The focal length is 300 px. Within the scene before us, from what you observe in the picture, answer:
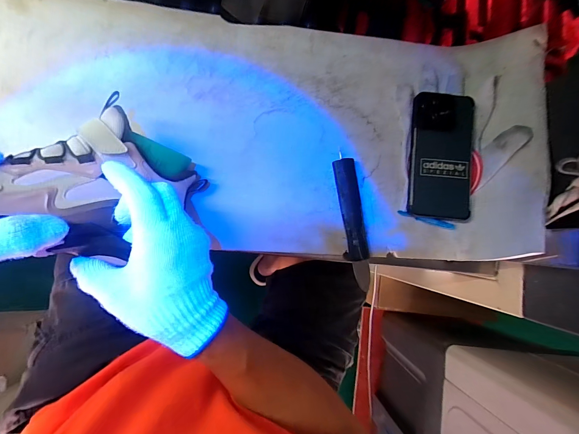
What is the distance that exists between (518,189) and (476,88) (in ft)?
0.489

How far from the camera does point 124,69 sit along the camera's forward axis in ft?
1.219

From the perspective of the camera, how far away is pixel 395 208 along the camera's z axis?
40.1 cm

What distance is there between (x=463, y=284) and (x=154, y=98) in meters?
0.548

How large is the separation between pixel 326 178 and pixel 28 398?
1.631 feet

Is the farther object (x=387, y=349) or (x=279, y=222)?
(x=387, y=349)

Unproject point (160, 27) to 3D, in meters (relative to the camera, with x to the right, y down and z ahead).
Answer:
(-0.162, -0.237, 0.378)

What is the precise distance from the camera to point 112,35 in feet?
1.219

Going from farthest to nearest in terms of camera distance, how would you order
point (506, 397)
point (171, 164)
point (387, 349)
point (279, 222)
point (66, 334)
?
point (387, 349), point (506, 397), point (66, 334), point (279, 222), point (171, 164)

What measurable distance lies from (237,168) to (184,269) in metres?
0.165

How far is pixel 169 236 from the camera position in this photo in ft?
0.826

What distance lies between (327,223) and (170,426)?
270 millimetres

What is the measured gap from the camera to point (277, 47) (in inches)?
15.54

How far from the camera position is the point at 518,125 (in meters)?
0.377

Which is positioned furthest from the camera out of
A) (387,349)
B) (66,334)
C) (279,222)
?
(387,349)

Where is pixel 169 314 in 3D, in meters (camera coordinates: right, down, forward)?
(-0.101, 0.082, 0.254)

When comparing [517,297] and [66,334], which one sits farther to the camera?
[66,334]

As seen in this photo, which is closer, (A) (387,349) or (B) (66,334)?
(B) (66,334)

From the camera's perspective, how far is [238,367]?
0.966 ft

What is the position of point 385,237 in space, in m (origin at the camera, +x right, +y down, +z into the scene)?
(0.127, 0.027, 0.401)

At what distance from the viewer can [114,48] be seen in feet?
1.215

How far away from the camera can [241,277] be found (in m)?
1.047

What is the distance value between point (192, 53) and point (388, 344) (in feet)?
3.175
